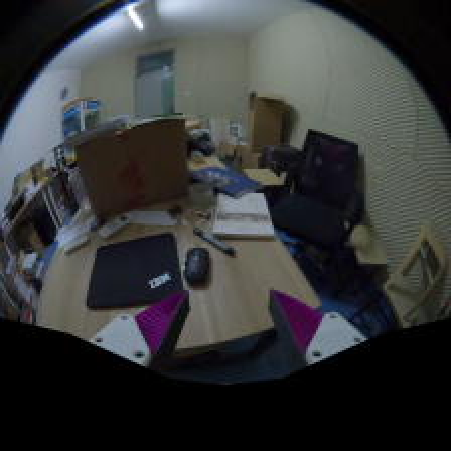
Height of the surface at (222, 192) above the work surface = 2.1 cm
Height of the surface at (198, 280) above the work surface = 1.5 cm
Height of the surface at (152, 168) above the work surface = 14.6 cm
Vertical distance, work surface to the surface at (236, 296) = 0.0 cm
